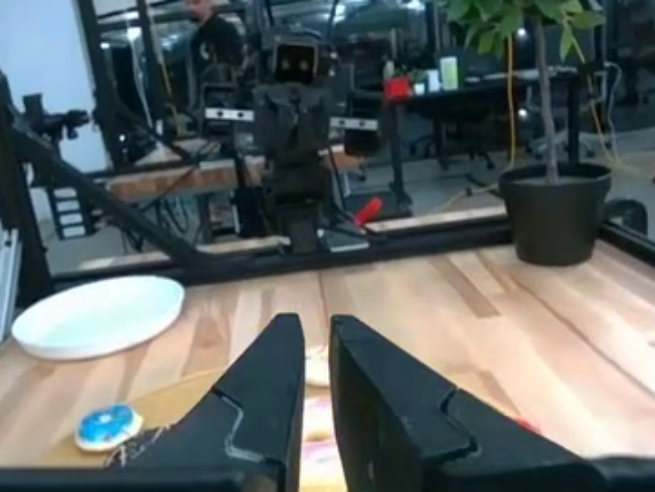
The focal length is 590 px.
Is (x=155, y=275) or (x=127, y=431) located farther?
(x=155, y=275)

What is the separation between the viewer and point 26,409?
496 millimetres

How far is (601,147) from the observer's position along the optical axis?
4754 mm

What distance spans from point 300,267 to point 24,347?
34.0cm

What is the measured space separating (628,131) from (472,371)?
4732 mm

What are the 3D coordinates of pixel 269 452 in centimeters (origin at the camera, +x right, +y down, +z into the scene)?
(-0.6, 2.1, 6.0)

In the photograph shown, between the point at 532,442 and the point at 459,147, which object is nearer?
the point at 532,442

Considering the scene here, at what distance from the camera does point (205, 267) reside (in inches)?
30.12

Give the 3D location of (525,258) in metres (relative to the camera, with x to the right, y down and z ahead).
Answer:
(0.226, 0.014, 0.710)

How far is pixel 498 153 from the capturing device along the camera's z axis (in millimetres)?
4706

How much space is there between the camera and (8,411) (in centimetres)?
49.5

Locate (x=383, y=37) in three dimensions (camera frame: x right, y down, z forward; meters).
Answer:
(0.395, -1.511, 4.337)

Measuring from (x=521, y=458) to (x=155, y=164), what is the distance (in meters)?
1.860

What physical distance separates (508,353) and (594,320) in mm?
100

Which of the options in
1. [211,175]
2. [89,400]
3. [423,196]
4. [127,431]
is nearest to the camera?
[127,431]

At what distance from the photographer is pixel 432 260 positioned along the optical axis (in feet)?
2.485

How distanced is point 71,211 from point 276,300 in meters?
1.394

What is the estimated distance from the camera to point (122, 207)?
72.6 centimetres

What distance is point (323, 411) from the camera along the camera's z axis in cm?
39.8

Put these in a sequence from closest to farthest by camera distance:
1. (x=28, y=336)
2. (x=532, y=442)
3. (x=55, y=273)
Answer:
(x=532, y=442) → (x=28, y=336) → (x=55, y=273)

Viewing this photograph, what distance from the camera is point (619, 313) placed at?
1.830 ft

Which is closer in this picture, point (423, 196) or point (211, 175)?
point (211, 175)

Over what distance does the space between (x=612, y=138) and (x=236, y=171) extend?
3835mm
